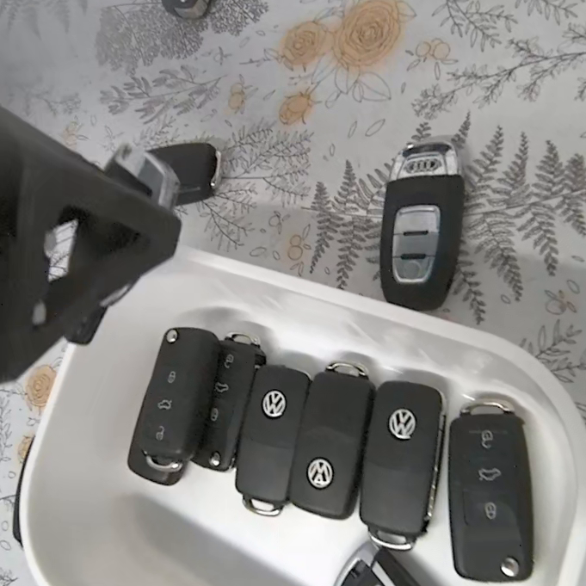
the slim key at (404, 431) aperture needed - 3.3 centimeters.
